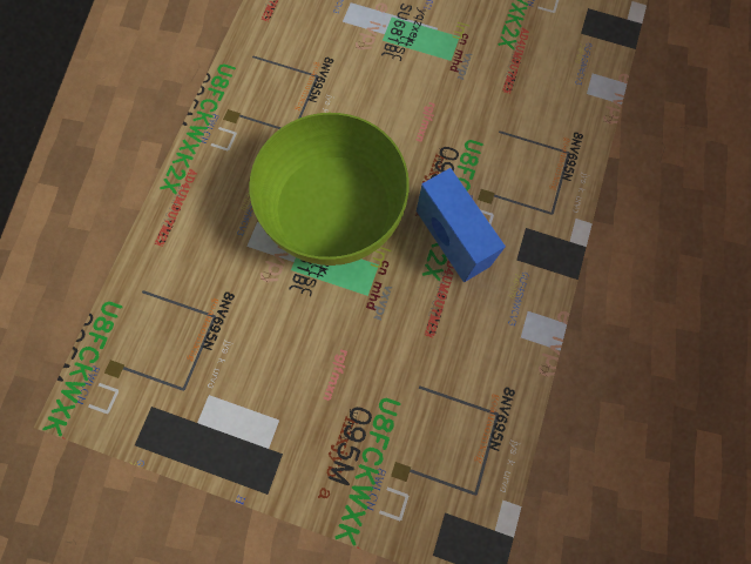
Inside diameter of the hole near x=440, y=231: 2.2 centimetres
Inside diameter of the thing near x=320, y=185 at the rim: 9.9 centimetres
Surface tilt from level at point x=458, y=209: 0°
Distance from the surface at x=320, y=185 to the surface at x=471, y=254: 12.3 centimetres
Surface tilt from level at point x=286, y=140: 82°
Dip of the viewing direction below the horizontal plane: 75°
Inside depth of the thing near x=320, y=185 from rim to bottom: 3.9 centimetres
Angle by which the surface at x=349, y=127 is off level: 83°
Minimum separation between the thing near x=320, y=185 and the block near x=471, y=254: 0.8 centimetres
